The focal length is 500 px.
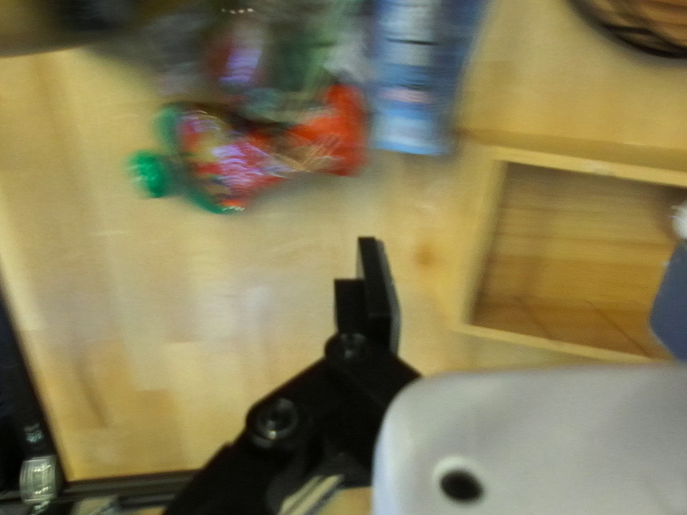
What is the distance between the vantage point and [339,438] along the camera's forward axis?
4.46 inches

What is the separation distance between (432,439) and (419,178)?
0.938 feet

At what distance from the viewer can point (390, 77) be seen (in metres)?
0.277

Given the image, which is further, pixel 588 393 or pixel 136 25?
pixel 136 25

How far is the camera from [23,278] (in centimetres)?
34.1

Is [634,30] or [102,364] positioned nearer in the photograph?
[634,30]

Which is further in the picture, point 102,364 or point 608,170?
point 102,364

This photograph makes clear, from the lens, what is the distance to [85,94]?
296 millimetres

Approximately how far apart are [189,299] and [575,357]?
31.5 cm

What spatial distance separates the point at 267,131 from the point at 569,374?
9.25 inches

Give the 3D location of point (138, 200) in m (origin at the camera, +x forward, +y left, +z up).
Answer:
(0.329, 0.138, 0.039)

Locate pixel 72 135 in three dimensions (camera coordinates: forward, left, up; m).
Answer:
(0.305, 0.170, 0.077)

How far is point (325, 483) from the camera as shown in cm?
43.0

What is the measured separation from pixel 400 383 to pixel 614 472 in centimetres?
4.1

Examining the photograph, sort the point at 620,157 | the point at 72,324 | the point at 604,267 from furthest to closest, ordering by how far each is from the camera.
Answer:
the point at 604,267 → the point at 72,324 → the point at 620,157

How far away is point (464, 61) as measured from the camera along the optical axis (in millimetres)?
314

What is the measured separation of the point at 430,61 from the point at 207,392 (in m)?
0.299

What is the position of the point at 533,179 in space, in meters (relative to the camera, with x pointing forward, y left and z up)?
(0.355, -0.132, 0.055)

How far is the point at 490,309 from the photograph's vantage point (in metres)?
0.370

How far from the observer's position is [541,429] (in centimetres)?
8.0

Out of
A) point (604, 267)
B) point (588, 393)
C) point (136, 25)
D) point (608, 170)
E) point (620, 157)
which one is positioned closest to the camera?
point (588, 393)

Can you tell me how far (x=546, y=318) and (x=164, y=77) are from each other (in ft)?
1.012

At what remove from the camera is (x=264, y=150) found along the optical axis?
288 mm
